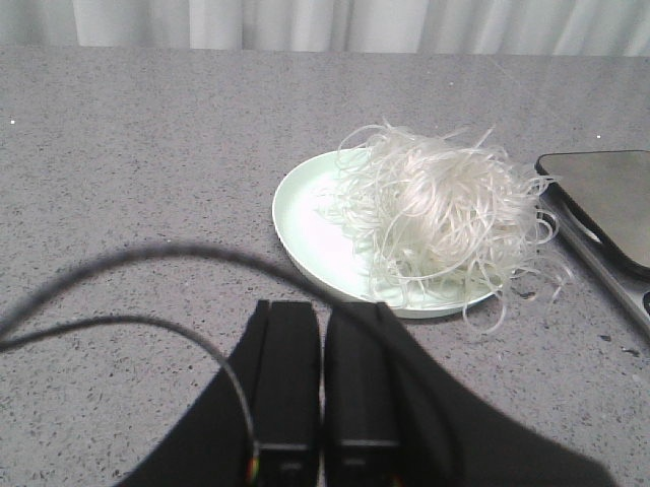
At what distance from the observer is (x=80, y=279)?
315 mm

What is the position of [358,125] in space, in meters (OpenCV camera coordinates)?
(0.033, -0.100, 0.518)

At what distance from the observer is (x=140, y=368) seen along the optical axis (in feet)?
0.907

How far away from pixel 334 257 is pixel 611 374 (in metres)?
0.189

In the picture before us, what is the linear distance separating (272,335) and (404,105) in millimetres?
500

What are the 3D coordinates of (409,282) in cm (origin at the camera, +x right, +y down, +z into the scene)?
(5.6, 4.1, 33.5)

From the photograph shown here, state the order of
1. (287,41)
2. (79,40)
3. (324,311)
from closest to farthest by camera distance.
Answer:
1. (324,311)
2. (79,40)
3. (287,41)

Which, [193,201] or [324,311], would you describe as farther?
[193,201]

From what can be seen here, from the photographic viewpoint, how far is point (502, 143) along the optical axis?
0.518 meters

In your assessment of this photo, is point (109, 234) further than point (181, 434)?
Yes

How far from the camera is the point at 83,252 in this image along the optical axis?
0.339m

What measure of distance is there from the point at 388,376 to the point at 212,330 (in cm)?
22.7

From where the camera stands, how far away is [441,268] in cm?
31.2

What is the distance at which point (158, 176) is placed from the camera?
1.353 ft

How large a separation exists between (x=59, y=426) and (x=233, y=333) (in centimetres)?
9.8

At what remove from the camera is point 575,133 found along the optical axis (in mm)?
554

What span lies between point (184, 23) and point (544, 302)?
52.1 cm

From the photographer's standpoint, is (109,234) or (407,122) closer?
(109,234)

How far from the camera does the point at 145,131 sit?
1.521ft

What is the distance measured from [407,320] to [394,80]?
0.376 meters

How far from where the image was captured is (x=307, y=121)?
1.678ft

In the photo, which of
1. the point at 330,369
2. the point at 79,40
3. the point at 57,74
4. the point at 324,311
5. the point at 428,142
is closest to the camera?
the point at 330,369

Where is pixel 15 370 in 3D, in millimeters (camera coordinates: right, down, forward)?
(-165, 80, 267)
